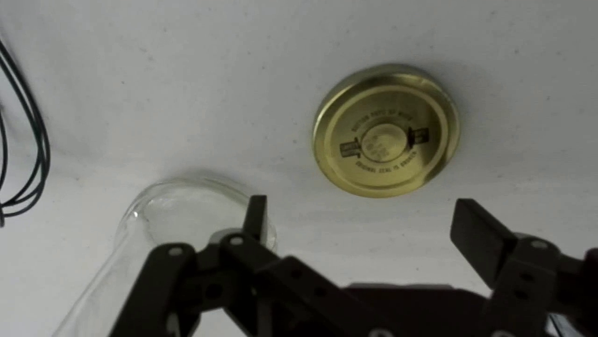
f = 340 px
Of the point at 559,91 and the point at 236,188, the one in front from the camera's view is the point at 559,91.
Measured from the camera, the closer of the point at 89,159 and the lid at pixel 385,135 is the lid at pixel 385,135.
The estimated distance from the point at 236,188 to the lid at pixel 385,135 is 8.6cm.
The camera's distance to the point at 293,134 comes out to 16.9cm.
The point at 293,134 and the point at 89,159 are 11.1cm apart.
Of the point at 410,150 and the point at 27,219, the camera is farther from the point at 27,219.
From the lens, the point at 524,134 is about 16.3cm away.
